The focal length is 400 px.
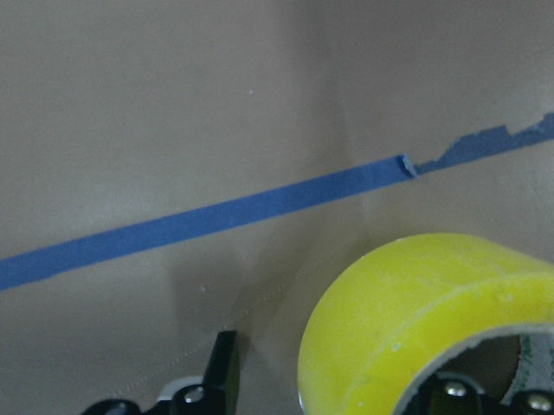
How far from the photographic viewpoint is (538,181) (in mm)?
155

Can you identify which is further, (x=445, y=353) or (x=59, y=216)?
(x=59, y=216)

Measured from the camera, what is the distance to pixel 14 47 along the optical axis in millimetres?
125

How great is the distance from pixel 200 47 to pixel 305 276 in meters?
0.088

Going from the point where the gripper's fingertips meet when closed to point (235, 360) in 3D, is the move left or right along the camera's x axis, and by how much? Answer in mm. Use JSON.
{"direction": "left", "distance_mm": 28}

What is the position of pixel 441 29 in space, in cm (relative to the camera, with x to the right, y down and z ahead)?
(5.7, -6.2, 14.1)

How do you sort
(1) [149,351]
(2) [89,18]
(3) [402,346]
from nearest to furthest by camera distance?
(3) [402,346]
(2) [89,18]
(1) [149,351]

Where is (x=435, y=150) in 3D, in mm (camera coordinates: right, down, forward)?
(57, -21, 148)

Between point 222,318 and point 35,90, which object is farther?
point 222,318

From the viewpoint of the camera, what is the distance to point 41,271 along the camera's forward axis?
0.451ft

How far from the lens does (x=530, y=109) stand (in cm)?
15.0

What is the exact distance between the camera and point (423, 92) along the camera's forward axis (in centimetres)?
14.3

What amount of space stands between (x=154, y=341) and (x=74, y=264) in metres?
0.039

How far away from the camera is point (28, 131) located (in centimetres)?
12.9

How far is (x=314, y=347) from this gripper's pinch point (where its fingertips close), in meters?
0.026

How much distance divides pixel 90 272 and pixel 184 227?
0.036m

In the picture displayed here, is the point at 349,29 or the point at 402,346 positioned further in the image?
the point at 349,29

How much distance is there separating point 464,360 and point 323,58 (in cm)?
13.2

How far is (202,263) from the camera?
0.472ft

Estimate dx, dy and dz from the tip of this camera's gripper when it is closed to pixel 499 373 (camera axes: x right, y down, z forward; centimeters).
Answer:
(8.0, 1.2, 0.7)

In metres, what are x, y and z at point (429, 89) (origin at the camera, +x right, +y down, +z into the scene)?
(0.053, -0.042, 0.144)

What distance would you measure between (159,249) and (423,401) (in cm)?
9.5

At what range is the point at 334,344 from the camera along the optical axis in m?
0.125

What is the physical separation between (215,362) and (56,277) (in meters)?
0.063

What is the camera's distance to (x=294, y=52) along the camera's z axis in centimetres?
13.6

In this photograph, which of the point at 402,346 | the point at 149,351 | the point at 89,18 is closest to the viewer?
the point at 402,346
